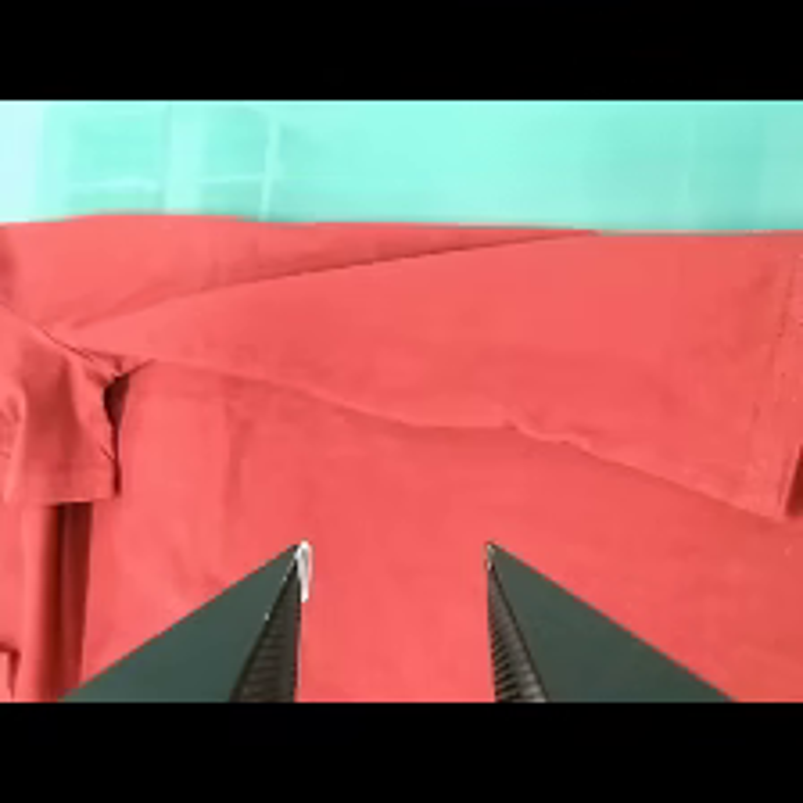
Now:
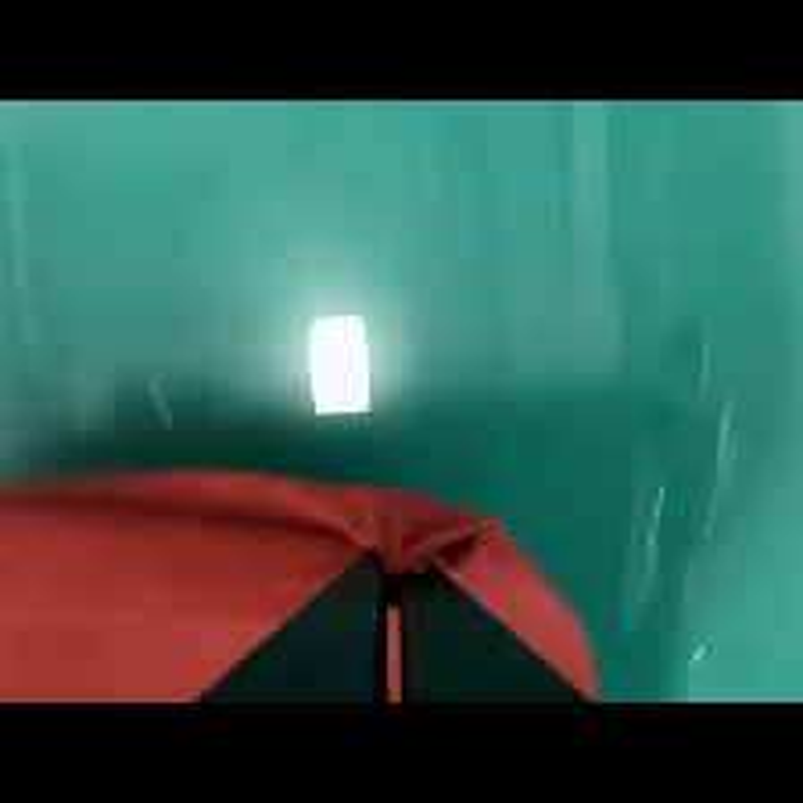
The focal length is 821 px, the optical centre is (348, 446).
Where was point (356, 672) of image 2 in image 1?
on the gripper
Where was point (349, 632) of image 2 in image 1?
on the gripper
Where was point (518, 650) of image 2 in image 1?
on the gripper
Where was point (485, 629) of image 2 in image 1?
on the gripper
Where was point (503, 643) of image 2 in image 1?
on the gripper
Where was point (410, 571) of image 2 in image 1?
on the gripper
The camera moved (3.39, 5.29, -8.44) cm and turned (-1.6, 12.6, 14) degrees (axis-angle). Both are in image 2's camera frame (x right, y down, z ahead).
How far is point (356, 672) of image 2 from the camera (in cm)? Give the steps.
Match in image 1: it moves with the camera, so can't triangulate
Estimated depth ~ 11.2 cm
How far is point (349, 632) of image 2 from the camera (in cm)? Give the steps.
Match in image 1: it moves with the camera, so can't triangulate
Estimated depth ~ 12.5 cm
